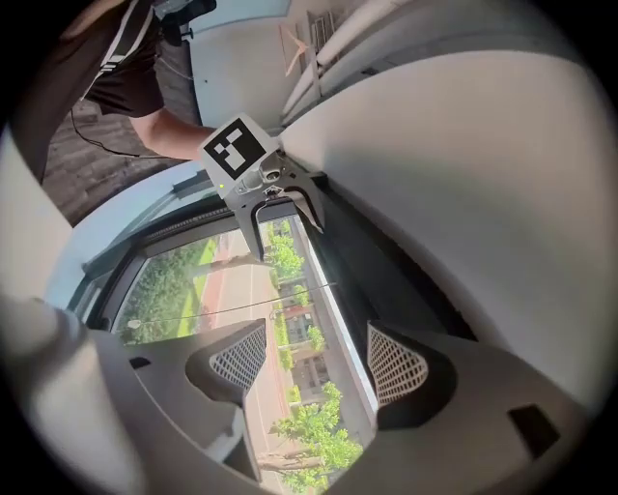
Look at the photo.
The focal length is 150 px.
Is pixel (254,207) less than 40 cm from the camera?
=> Yes.
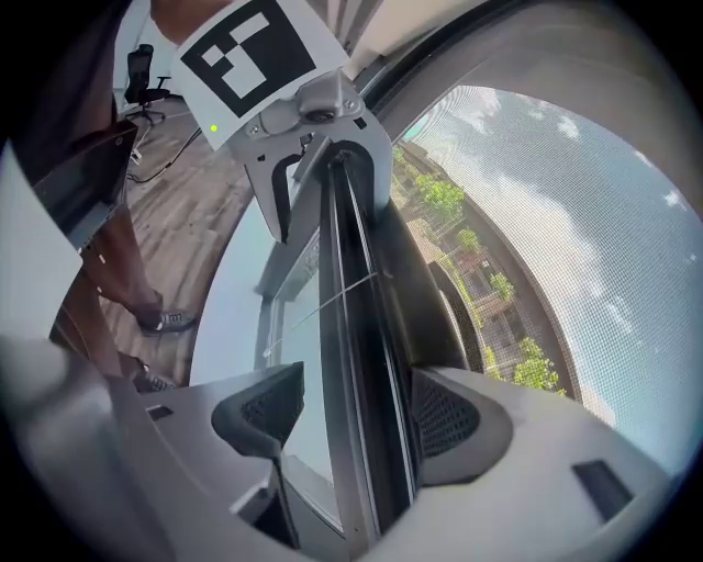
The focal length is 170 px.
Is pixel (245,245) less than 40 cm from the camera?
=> No.
